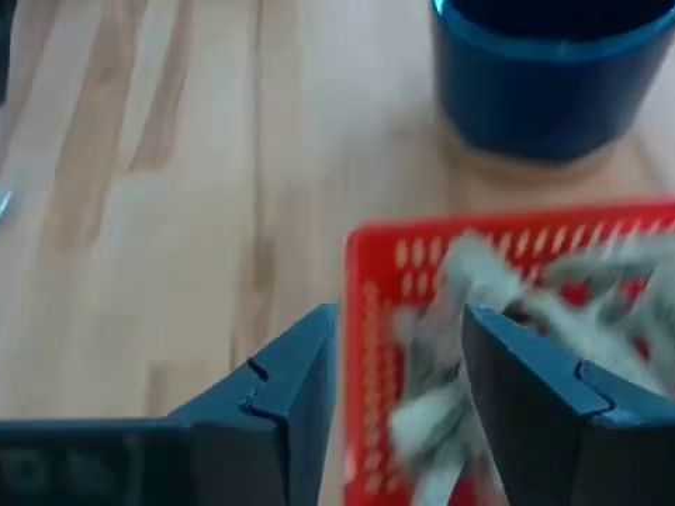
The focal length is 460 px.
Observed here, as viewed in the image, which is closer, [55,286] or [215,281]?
[215,281]

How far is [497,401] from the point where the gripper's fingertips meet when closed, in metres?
0.03

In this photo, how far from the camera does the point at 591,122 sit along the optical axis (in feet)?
0.62

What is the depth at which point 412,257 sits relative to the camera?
0.19 m

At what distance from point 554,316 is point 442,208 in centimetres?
9.6

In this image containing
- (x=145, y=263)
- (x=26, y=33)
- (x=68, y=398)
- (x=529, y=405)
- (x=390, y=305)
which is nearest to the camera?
(x=529, y=405)

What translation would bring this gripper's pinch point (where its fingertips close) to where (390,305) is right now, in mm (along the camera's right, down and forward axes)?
(6, 6, 98)

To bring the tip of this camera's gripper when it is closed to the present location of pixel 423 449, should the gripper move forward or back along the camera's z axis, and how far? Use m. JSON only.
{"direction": "forward", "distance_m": 0.046}

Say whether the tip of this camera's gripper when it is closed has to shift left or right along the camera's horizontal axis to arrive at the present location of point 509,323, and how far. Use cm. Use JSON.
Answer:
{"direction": "right", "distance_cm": 1.8}

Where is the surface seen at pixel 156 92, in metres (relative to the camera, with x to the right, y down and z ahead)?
(-0.128, -0.115, 0.334)

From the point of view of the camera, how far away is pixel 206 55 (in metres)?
0.34

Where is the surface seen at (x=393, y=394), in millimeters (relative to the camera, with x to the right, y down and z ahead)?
(23, 59, 189)

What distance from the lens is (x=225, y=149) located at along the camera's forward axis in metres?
0.29

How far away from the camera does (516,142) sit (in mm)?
208

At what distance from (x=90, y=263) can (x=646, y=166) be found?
312mm

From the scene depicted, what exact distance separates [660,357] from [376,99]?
0.683ft

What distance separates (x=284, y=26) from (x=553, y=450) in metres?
0.34

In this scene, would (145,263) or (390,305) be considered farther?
(145,263)

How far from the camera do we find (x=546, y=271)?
7.08 inches

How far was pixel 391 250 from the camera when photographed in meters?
0.19

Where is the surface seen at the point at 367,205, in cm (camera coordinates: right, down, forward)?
(1.7, -2.6, 25.2)

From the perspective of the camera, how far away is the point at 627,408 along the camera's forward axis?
5.9 cm

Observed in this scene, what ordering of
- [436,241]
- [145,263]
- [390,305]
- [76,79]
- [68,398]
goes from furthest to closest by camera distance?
1. [76,79]
2. [145,263]
3. [68,398]
4. [390,305]
5. [436,241]

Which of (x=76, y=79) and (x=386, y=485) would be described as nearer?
(x=386, y=485)

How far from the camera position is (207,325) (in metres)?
0.24

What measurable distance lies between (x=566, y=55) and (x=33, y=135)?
1.149 ft

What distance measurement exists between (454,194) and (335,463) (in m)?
0.14
